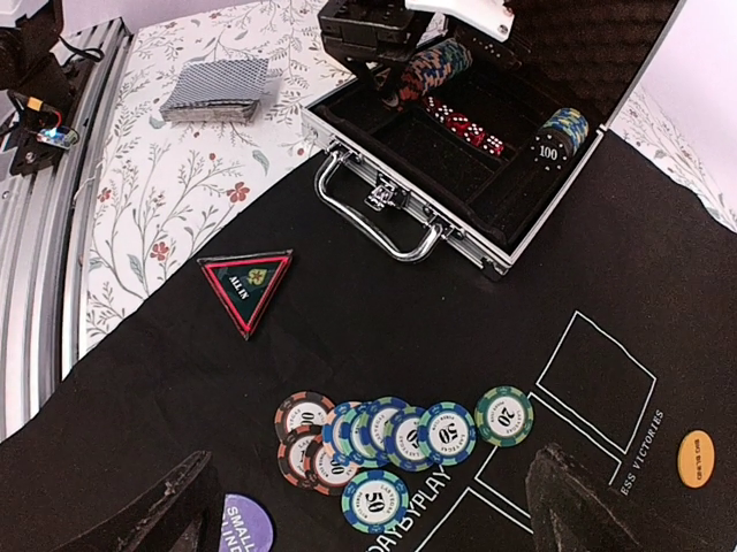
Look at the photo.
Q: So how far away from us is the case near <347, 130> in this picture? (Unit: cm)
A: 29.0 cm
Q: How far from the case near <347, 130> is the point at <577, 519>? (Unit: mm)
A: 286 mm
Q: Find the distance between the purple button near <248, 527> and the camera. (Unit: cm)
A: 19.2 cm
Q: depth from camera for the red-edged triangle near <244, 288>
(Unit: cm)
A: 25.8 cm
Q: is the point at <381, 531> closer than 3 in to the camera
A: No
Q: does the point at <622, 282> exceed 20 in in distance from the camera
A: No
